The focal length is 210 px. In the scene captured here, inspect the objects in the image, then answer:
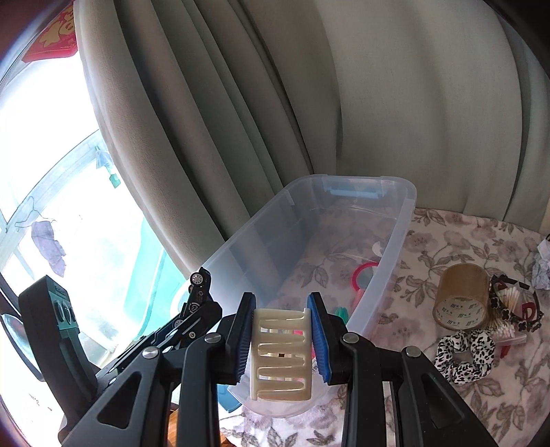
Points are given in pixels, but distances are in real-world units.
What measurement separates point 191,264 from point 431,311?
367 mm

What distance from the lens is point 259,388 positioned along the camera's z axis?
3.45 inches

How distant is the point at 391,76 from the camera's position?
221 mm

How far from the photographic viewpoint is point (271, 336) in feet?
0.332

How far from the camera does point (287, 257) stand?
385 mm

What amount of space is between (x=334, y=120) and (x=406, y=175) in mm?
180

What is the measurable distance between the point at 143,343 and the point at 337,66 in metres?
0.455

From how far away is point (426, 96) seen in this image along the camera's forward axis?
0.217 meters

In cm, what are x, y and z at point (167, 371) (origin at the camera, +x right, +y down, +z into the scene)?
(-4.2, 4.9, 6.2)

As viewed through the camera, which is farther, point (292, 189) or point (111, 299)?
point (111, 299)

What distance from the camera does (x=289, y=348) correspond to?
0.098m

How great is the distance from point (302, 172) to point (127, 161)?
1.209 ft

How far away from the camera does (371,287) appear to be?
151mm

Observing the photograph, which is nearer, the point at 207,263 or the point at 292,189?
the point at 207,263

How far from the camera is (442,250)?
30.6 centimetres

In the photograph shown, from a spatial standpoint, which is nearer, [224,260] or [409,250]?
[224,260]

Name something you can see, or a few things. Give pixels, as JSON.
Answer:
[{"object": "pink ring", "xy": [365, 275]}, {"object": "bright window", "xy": [52, 165]}, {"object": "clear container", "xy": [395, 241]}, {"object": "tape roll", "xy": [461, 297]}, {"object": "spotted scrunchie", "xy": [464, 354]}]

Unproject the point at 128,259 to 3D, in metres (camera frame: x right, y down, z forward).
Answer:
(-0.947, 0.105, 1.091)
